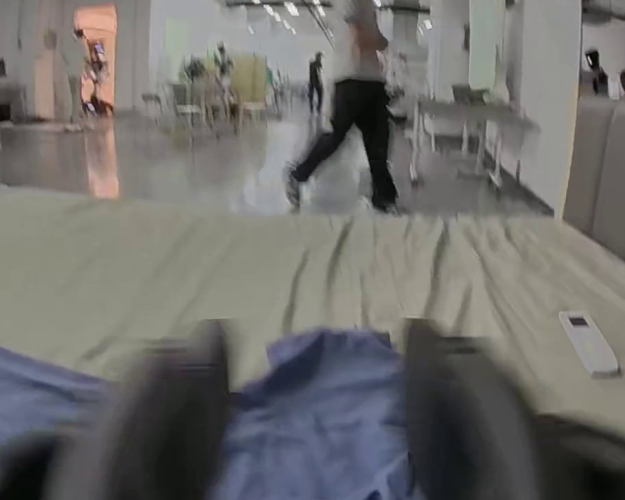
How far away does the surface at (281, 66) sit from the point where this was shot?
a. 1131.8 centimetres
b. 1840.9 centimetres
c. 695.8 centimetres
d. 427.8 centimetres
c
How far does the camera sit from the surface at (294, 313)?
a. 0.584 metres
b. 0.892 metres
a
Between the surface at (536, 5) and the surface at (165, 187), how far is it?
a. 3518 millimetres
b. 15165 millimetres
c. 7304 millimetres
a
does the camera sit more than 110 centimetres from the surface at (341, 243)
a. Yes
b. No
b
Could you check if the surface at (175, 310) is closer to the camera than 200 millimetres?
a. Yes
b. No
b
